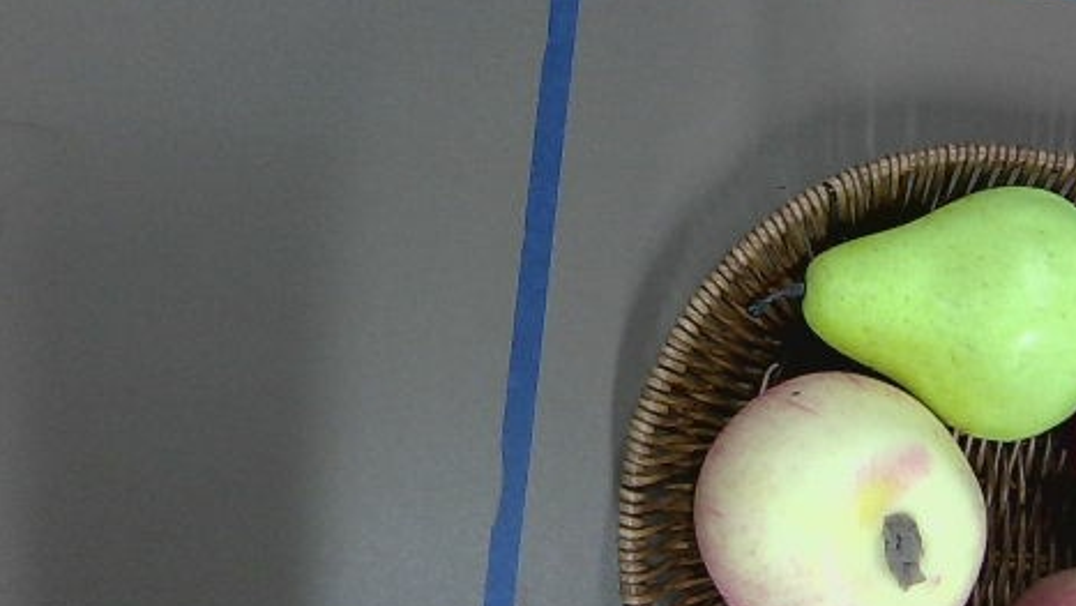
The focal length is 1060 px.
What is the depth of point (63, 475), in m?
0.334
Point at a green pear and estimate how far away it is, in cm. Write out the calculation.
Pixel: (984, 303)
Edge pixels: (932, 213), (1019, 439)
Size in the image = √((1019 - 932)² + (439 - 213)²) = 242 px
Physical size ≈ 7.0 cm
Distance from the camera = focal length × physical size / size in the image = 1060 × 7.0 / 242 = 30.7 cm
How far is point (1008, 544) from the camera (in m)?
0.356
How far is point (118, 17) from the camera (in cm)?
33.8
